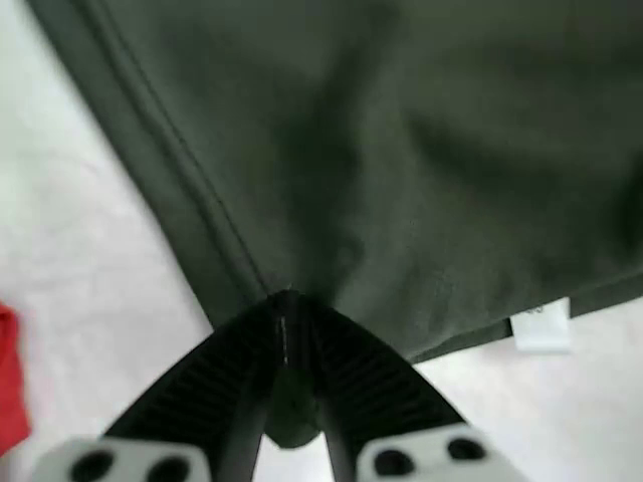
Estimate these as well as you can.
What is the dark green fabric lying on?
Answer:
The dark green fabric is lying on a whitish surface.
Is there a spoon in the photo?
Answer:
No, there isn't.
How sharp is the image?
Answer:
The image is rather soft and blurry, with little fine detail.
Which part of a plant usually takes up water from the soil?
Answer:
The roots
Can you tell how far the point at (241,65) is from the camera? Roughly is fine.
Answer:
About 129 millimetres
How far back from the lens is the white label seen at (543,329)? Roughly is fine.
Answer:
About 141 millimetres
